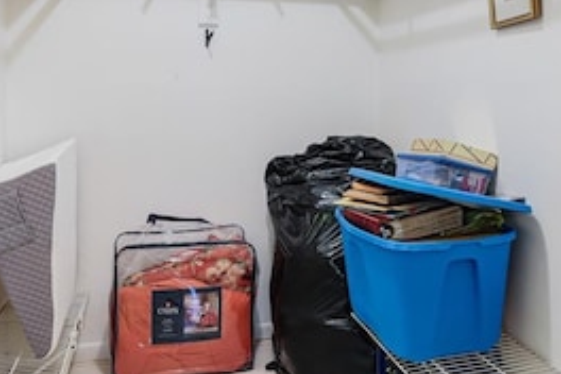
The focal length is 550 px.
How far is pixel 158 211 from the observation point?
104 inches

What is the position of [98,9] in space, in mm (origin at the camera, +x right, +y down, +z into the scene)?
(-795, -801, 2458)

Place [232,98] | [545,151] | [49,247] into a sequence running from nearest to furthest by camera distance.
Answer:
[545,151]
[49,247]
[232,98]

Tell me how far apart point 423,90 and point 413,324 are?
42.5 inches

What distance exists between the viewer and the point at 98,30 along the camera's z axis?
2.47 metres

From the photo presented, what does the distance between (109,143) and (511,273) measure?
5.76 feet

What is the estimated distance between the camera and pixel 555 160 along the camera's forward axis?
5.03 ft

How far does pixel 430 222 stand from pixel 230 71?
1387mm

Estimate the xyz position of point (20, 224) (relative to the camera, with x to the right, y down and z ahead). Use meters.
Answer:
(-0.79, 0.10, 1.84)

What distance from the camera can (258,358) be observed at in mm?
2585

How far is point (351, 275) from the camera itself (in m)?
1.96

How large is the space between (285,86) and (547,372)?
1652 mm

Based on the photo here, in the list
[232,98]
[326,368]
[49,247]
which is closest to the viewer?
[49,247]

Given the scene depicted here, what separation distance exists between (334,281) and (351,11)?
137cm

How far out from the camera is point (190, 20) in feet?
8.32

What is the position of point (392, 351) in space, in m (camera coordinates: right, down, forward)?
(0.34, 0.47, 1.69)

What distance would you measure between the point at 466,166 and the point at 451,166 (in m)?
0.07

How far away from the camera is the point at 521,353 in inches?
67.2

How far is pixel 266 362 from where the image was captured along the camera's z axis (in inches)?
100

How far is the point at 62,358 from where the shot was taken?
7.31ft

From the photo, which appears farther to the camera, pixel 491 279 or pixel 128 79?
pixel 128 79

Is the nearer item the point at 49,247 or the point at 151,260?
the point at 49,247

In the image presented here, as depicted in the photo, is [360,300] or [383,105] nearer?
[360,300]
